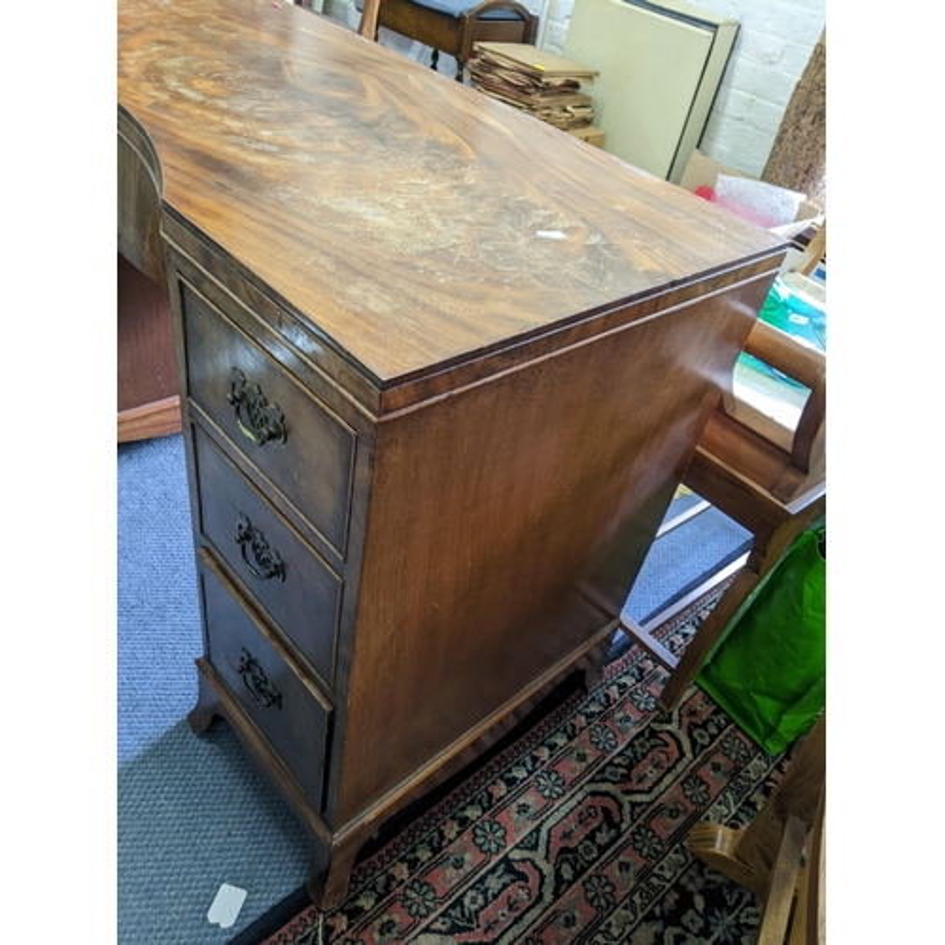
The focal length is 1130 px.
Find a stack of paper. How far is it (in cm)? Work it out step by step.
Location: (533, 82)
Edge pixels: (473, 57), (592, 106)
Apparent span = sqrt((592 - 473)^2 + (106 - 57)^2) = 129 px
Real span ≈ 30.5 cm
Distance = focal length * real span / apparent span = 1130 * 30.5 / 129 = 267.2 cm
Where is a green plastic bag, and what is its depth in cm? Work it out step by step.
Location: (775, 651)
Edge pixels: (753, 739), (807, 532)
Apparent span = sqrt((807 - 753)^2 + (739 - 532)^2) = 214 px
Real span ≈ 33.5 cm
Distance = focal length * real span / apparent span = 1130 * 33.5 / 214 = 176.9 cm
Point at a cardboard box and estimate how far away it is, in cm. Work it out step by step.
Location: (711, 174)
Edge pixels: (687, 165), (809, 223)
Apparent span = sqrt((809 - 687)^2 + (223 - 165)^2) = 135 px
Real span ≈ 29.5 cm
Distance = focal length * real span / apparent span = 1130 * 29.5 / 135 = 246.9 cm
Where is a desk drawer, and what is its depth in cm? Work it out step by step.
Location: (271, 418)
Edge pixels: (180, 282), (344, 552)
Apparent span = sqrt((344 - 180)^2 + (552 - 282)^2) = 316 px
Real span ≈ 32.0 cm
Distance = focal length * real span / apparent span = 1130 * 32.0 / 316 = 114.4 cm
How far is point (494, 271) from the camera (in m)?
1.126
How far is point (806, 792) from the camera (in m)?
1.405
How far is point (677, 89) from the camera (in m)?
2.589
